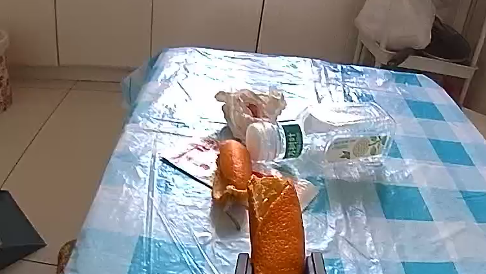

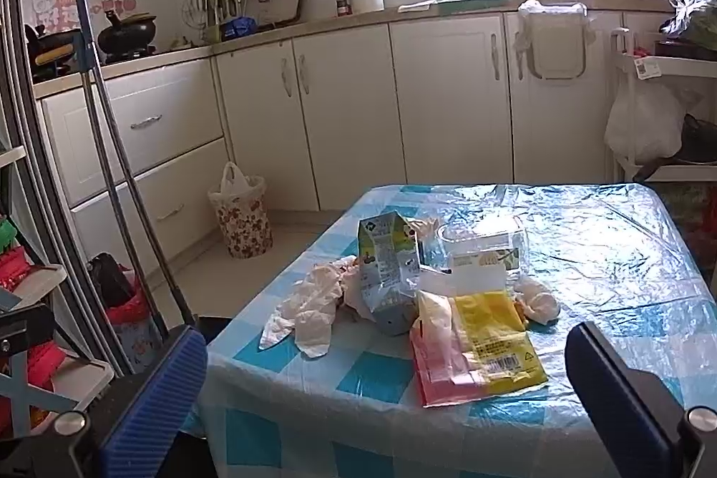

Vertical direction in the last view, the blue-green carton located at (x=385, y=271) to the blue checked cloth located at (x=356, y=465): down.
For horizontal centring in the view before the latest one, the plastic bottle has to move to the left.
